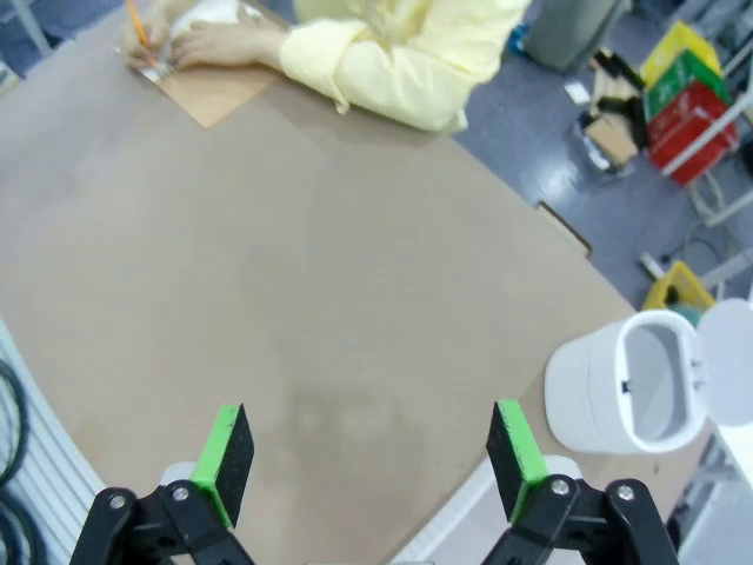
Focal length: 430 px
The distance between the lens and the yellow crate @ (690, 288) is 140.2cm.
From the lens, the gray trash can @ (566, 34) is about 161.3cm away.
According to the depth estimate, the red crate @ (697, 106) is 141.5cm from the camera.
